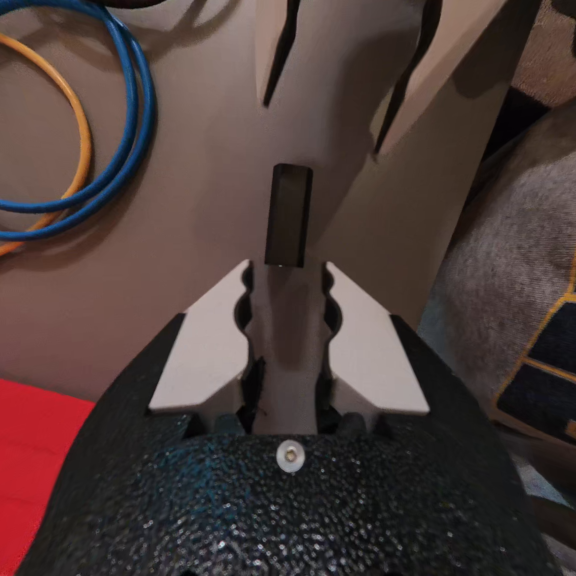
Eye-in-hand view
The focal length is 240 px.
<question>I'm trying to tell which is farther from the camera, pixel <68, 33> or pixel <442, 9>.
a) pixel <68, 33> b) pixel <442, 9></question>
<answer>a</answer>
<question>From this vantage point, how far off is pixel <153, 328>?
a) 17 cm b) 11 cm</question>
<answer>a</answer>
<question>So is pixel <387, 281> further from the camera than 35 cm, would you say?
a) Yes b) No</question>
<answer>b</answer>
